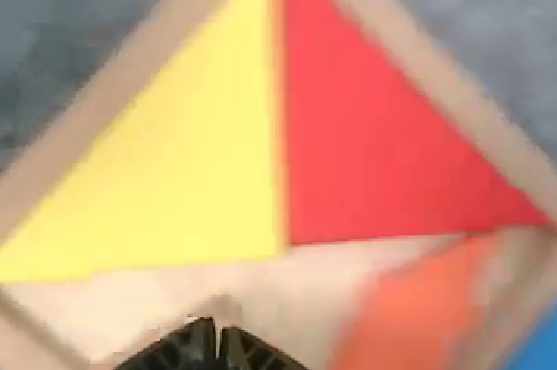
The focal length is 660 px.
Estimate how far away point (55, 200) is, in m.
0.144
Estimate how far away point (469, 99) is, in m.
0.160
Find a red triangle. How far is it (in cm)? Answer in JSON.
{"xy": [379, 168], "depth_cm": 15.5}
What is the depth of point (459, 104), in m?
0.159
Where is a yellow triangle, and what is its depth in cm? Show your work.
Pixel: (174, 187)
Opposite edges: (118, 118), (270, 256)
Span in the image = sqrt((270 - 118)**2 + (256 - 118)**2) = 205 px
Physical span ~ 4.6 cm
Depth = focal length * physical span / span in the image = 660 * 4.6 / 205 = 14.8 cm
